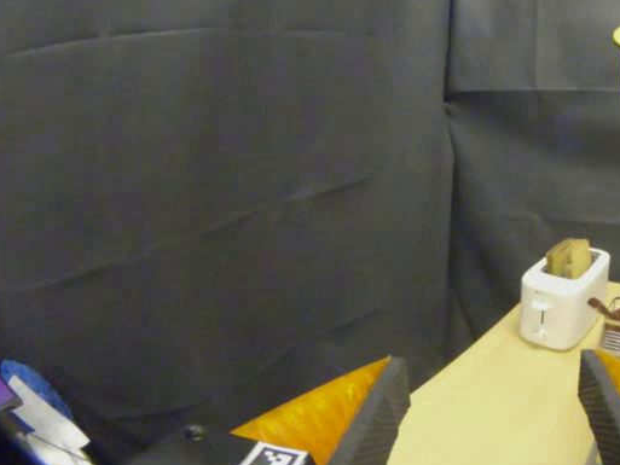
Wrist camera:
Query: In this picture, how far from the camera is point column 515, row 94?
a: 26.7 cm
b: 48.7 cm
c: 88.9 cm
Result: c
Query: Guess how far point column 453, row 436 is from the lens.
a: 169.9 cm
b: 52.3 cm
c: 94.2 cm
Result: b
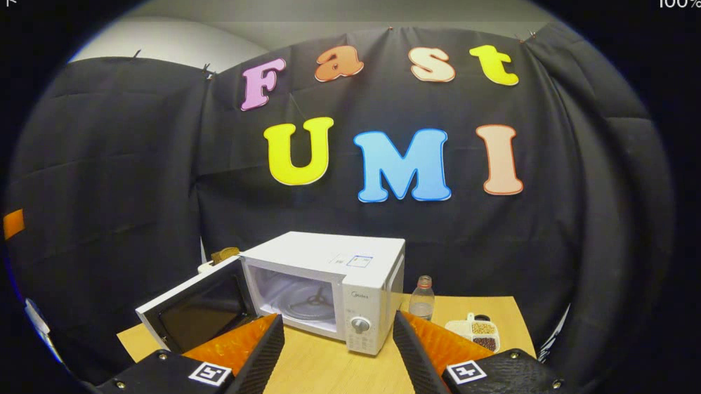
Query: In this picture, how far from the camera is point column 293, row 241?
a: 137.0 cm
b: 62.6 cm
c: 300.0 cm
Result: b
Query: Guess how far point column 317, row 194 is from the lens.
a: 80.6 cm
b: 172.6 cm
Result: a
